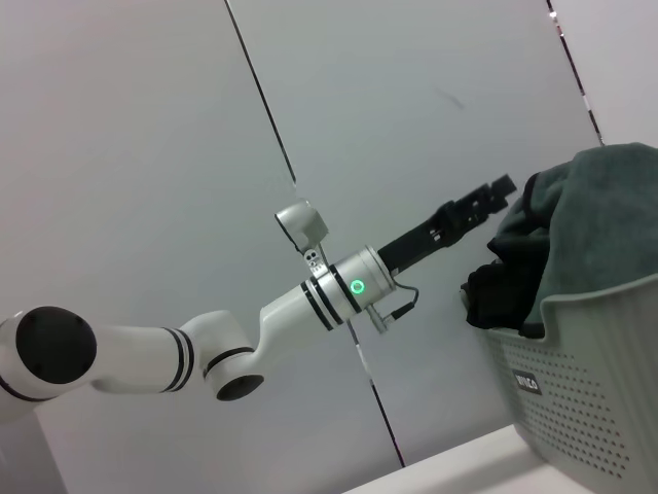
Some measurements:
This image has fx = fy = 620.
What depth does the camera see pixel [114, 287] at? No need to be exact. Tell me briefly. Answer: Looks like 759 mm.
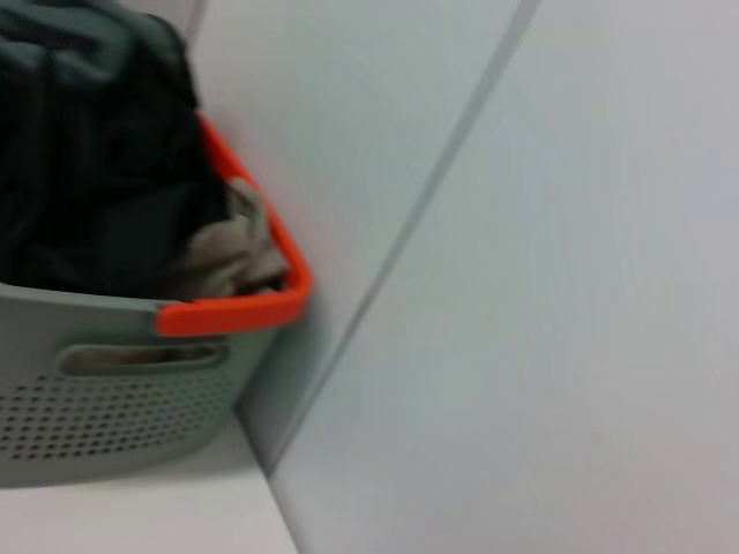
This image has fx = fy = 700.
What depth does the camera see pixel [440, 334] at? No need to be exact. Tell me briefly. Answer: Looks like 448 mm.
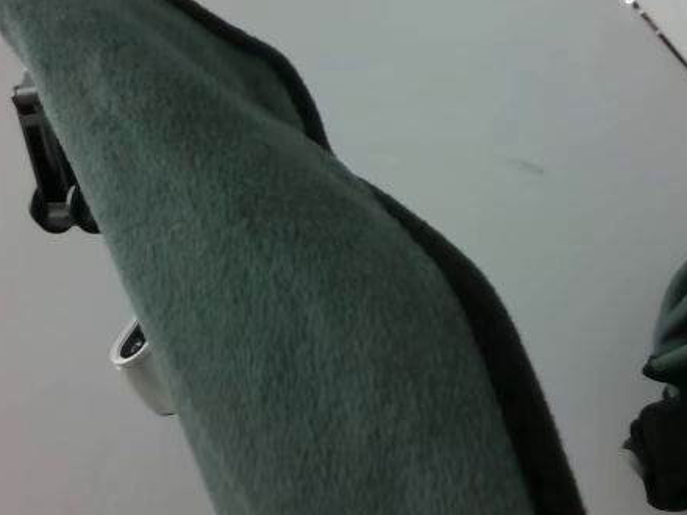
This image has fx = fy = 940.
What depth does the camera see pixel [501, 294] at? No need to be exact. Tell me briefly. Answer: Looks like 778 mm.
